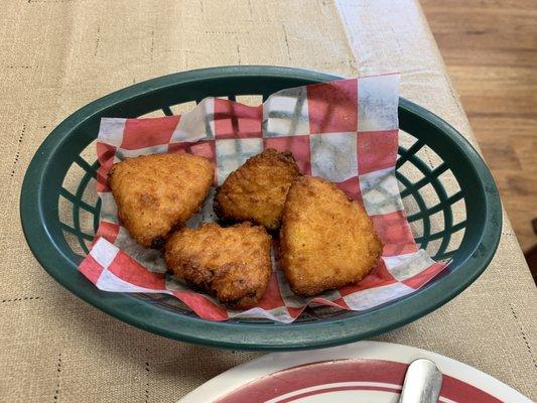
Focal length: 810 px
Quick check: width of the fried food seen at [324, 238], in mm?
46 millimeters.
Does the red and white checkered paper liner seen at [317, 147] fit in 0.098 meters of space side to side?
No.
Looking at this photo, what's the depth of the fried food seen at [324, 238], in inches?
15.4 inches.
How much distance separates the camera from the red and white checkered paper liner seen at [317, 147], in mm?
434 millimeters.
